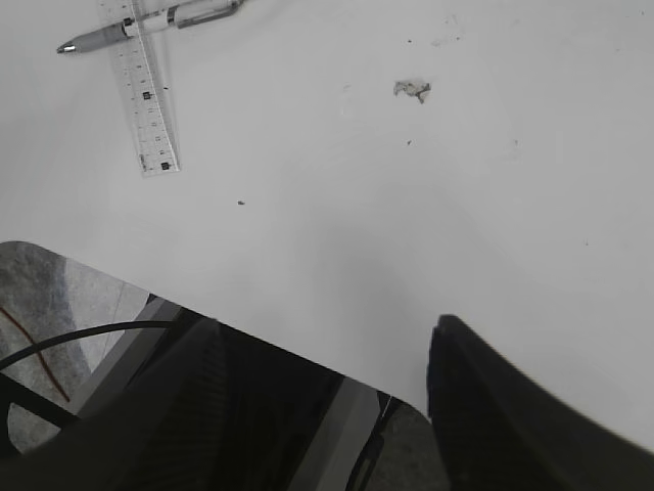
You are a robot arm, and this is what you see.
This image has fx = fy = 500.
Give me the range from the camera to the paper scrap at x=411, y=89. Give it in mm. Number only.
334

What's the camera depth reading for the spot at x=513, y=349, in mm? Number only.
338

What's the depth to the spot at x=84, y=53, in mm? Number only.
364

